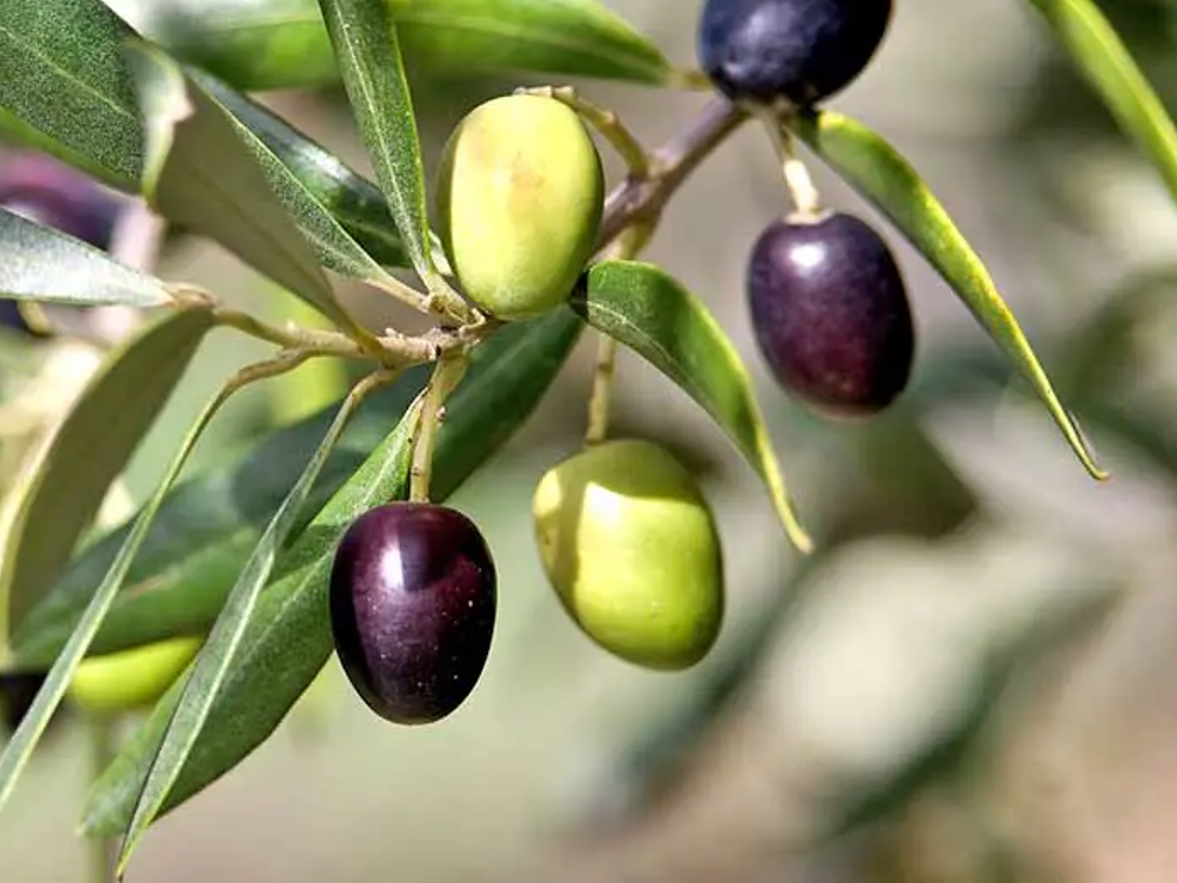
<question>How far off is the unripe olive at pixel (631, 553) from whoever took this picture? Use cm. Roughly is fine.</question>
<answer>25</answer>
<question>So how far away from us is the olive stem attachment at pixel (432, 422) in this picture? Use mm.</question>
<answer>237</answer>
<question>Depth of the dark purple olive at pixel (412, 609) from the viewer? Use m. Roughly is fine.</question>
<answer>0.22</answer>
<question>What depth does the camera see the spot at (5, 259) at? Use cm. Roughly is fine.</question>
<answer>24</answer>
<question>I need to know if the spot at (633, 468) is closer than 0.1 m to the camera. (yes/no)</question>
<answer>no</answer>
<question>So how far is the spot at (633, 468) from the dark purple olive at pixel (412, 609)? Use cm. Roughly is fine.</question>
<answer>4</answer>
